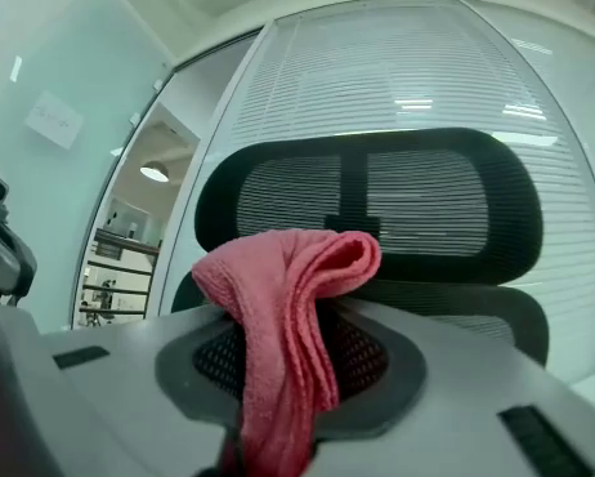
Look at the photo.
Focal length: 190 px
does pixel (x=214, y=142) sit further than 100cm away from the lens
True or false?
False.
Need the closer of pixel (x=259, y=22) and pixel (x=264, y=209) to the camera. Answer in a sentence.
That would be pixel (x=264, y=209).
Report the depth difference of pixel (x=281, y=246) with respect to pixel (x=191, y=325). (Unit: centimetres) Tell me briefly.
Roughly 2.6cm farther from the camera.
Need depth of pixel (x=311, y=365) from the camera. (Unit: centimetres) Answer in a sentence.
The depth is 8.4cm.
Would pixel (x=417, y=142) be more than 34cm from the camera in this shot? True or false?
False.
